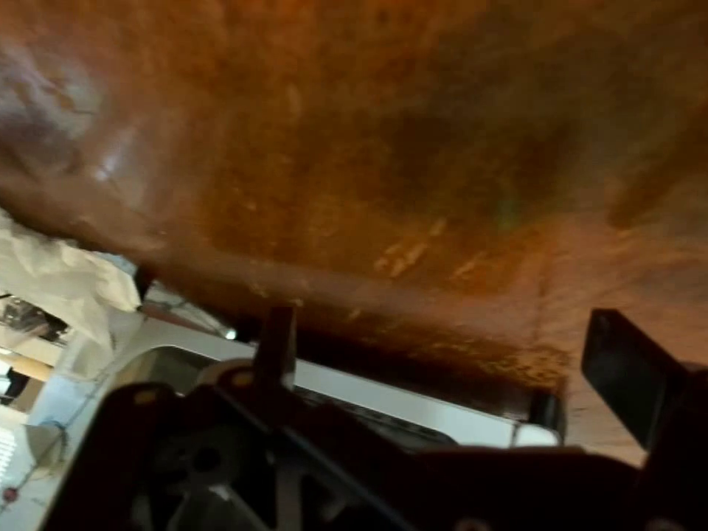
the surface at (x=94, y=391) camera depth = 39.7 centimetres.
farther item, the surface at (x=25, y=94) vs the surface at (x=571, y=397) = The surface at (x=571, y=397).
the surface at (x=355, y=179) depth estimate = 15.8 centimetres.
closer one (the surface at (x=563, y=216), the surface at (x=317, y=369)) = The surface at (x=563, y=216).
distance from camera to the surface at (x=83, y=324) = 38.5 centimetres.
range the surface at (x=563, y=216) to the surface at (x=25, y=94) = 17.3 centimetres.
